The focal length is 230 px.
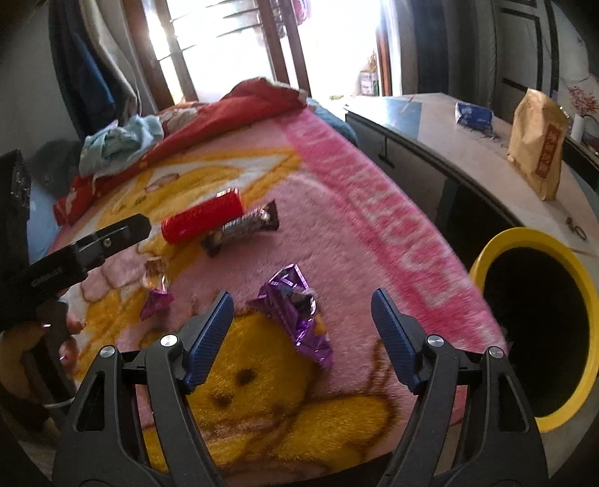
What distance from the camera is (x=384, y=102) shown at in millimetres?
866

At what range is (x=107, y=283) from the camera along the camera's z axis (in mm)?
213

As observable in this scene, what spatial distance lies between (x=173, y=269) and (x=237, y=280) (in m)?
0.079

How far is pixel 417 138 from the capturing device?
0.587 metres

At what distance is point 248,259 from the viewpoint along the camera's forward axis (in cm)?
20.1

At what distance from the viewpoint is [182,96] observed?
122.6 centimetres

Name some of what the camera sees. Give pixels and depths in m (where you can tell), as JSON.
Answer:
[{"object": "paper bag", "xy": [537, 144]}, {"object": "snack bar", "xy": [243, 226], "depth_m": 0.209}, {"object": "blanket", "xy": [356, 210], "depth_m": 0.219}, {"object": "bin", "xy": [501, 247]}, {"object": "can", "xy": [204, 220], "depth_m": 0.222}, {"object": "table", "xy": [430, 139], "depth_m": 0.575}]

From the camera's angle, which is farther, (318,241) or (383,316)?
(318,241)

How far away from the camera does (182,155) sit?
0.431 meters

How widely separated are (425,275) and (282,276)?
0.110 metres

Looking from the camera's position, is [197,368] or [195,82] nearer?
[197,368]

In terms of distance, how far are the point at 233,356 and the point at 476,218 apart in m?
0.586

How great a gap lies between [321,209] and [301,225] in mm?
28

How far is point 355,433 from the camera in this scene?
9.5cm

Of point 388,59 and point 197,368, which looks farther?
point 388,59

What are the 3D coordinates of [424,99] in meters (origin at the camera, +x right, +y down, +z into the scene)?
(0.617, -0.685, 0.867)

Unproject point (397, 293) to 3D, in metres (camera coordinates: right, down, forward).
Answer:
(0.071, 0.039, 0.153)

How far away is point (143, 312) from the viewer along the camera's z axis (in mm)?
150
